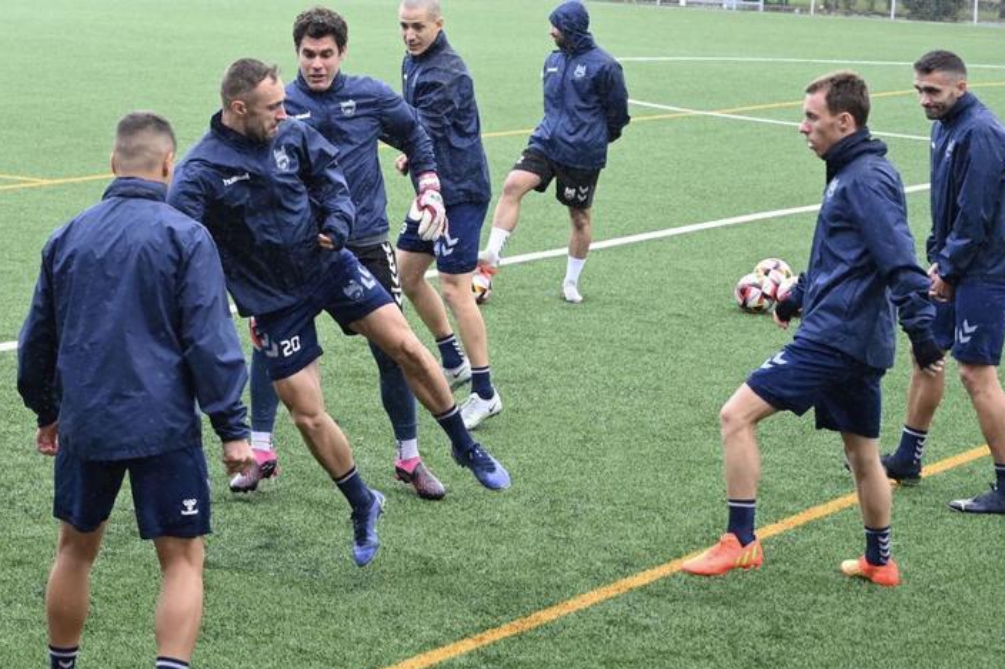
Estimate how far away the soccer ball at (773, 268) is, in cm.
1322.7
